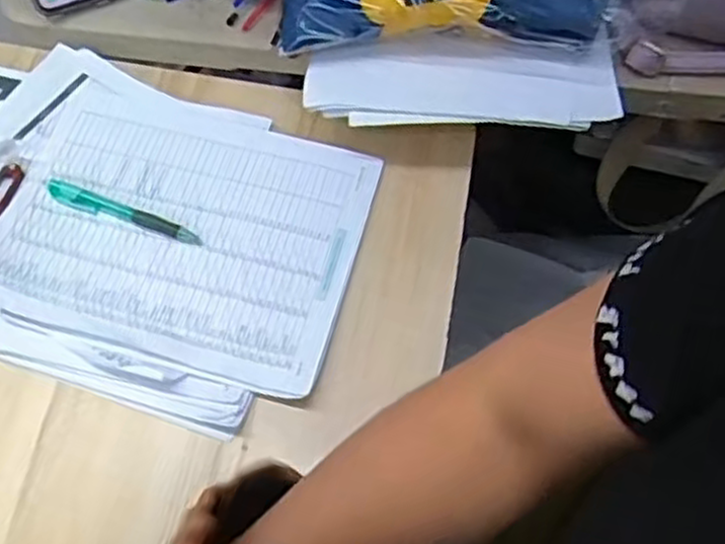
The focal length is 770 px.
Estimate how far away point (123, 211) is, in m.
0.61
